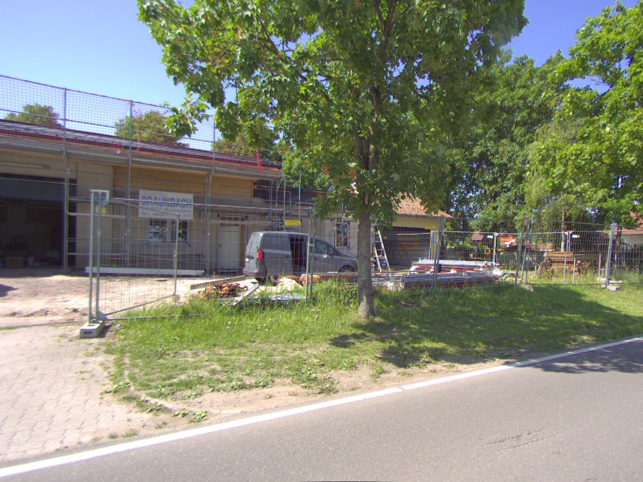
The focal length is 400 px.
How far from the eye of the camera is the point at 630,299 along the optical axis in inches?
411

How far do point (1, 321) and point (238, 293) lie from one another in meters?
3.52

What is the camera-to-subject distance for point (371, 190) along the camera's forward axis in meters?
6.97

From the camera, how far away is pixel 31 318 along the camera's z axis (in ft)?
22.0

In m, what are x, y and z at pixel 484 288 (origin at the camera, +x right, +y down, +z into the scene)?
(4.32, 1.20, 10.20)

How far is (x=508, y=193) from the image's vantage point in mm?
28804

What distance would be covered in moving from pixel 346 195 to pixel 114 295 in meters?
6.66

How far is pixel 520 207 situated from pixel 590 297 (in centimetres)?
1822

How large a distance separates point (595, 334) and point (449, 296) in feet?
9.61

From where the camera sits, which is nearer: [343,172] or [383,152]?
[343,172]

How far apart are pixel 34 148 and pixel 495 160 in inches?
1086

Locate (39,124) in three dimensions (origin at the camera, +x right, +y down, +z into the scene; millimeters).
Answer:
(-9478, -3776, 14081)

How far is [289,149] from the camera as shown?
8980 mm

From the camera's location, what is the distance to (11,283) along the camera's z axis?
35.0 feet

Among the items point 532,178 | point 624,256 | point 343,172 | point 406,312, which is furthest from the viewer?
point 624,256

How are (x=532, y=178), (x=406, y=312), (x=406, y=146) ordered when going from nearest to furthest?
(x=406, y=146) → (x=406, y=312) → (x=532, y=178)

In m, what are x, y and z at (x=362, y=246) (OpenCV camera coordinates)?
(0.77, 0.10, 7.31)

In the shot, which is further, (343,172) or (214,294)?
(214,294)

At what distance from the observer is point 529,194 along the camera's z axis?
26.1 meters

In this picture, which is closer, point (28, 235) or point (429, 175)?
point (429, 175)

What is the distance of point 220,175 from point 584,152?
15.5 meters

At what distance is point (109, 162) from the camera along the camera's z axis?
17.3 m

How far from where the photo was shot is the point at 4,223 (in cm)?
2603
